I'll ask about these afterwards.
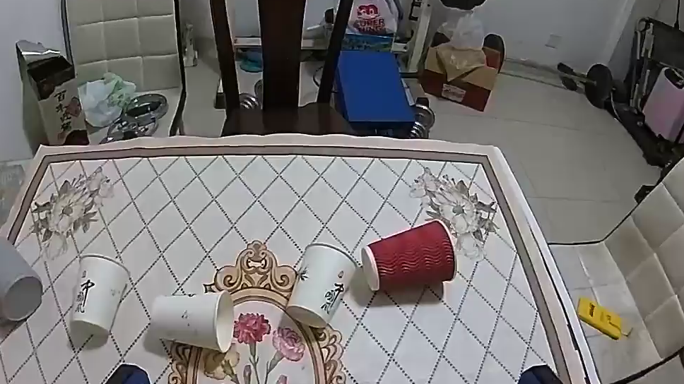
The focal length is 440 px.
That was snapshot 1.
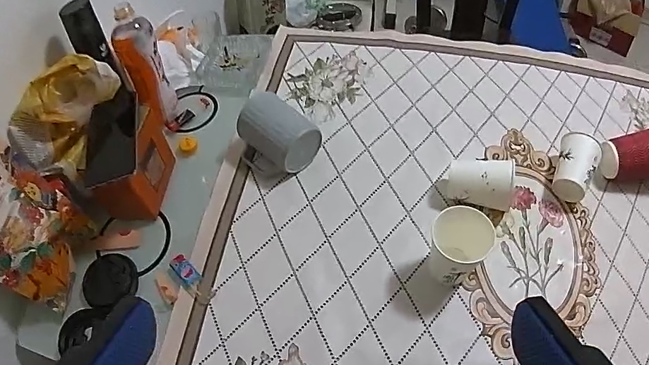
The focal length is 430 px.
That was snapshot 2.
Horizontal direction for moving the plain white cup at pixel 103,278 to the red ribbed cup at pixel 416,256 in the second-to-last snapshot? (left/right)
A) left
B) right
B
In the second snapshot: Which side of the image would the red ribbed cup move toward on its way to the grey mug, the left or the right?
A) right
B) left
B
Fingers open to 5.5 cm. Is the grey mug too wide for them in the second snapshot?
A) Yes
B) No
A
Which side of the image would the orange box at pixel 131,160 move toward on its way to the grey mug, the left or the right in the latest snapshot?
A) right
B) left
A
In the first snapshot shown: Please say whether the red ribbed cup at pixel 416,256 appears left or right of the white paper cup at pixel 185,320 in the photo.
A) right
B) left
A
